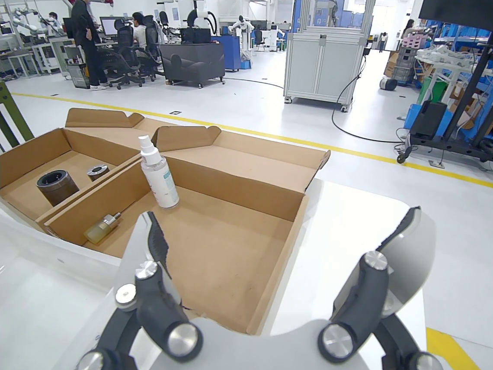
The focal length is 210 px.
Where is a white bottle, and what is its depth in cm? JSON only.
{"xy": [154, 166], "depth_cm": 32.8}
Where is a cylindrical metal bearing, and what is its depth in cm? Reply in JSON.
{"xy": [56, 185], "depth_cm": 33.5}
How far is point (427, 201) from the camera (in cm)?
137.2
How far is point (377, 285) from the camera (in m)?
0.07
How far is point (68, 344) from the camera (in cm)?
22.6
